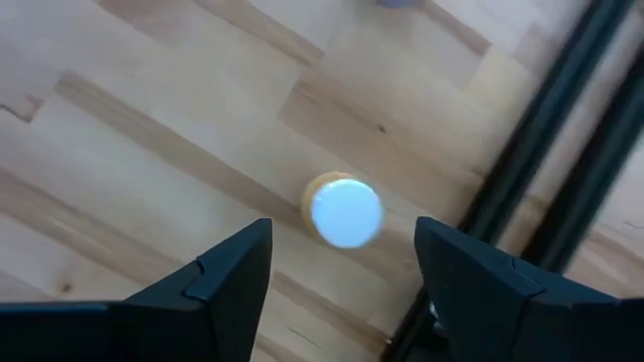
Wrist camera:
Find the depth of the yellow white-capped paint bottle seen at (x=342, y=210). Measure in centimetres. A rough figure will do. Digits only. 13
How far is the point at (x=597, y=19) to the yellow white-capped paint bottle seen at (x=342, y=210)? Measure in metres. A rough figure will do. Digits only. 0.24
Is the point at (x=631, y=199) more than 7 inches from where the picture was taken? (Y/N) Y
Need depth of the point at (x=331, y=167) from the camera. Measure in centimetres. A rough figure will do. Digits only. 22
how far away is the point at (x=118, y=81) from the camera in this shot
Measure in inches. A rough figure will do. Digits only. 8
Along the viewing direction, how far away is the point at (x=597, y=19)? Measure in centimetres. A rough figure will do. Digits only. 23
